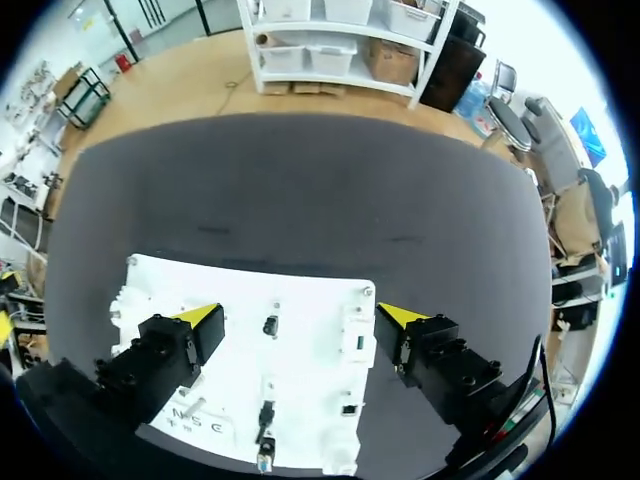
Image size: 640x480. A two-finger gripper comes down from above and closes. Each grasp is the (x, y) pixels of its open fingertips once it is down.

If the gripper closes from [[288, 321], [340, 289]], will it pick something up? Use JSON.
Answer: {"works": false, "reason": "misses"}

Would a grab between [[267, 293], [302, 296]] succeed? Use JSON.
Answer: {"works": false, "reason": "misses"}

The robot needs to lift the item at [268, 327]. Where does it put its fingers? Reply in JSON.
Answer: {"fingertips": [[256, 321], [290, 324]]}

